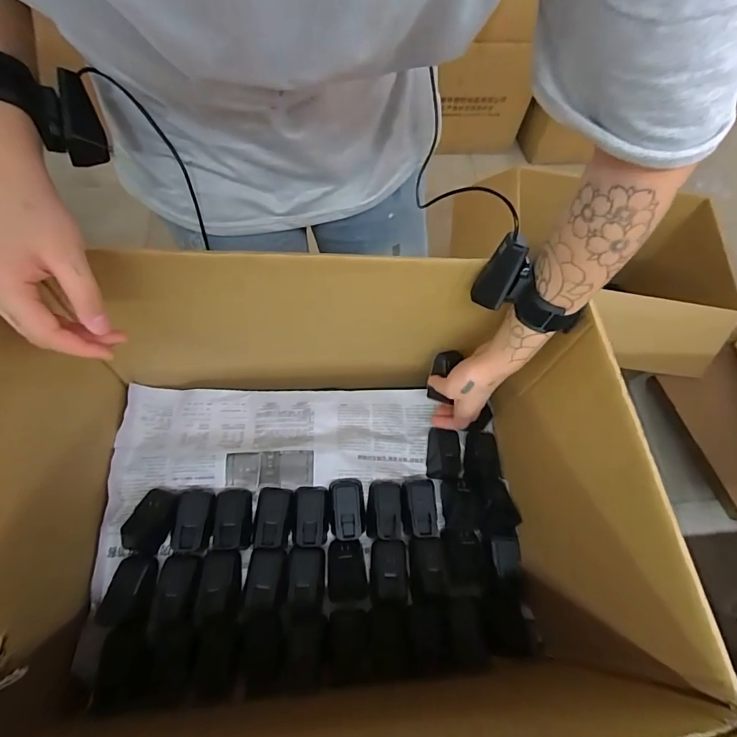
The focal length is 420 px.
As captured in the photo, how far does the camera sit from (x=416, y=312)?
0.586 metres

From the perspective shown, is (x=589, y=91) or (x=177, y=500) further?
(x=177, y=500)

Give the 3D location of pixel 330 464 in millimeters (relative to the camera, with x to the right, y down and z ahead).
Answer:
(-50, 124, 546)

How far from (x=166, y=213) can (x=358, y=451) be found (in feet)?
1.208

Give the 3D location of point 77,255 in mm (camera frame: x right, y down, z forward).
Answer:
(-205, -80, 291)

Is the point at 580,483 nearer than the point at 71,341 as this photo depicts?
No

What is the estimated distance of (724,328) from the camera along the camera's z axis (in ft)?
3.073

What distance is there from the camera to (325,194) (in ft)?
1.570

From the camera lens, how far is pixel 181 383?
0.584 m

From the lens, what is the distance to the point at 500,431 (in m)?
0.567

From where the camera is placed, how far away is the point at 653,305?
1073 millimetres

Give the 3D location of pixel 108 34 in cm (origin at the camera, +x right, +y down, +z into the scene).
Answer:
(-14.2, -18.3, 22.3)

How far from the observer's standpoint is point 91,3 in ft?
0.663

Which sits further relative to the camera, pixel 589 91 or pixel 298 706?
pixel 298 706

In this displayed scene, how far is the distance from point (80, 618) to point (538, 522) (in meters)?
0.507

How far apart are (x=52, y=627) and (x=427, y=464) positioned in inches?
16.98

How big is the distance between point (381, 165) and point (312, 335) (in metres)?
0.248

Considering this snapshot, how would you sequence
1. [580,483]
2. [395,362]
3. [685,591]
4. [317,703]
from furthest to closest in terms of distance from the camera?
[395,362], [317,703], [580,483], [685,591]

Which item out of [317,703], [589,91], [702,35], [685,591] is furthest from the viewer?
[317,703]

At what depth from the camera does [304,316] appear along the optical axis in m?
0.602

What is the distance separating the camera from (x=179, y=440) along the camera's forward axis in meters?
0.558

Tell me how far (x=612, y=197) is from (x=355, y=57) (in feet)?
0.641

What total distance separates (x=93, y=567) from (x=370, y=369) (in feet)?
1.334
